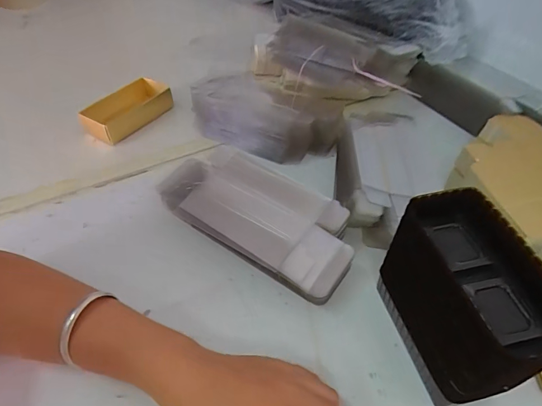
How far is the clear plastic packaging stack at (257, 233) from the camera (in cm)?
36.1
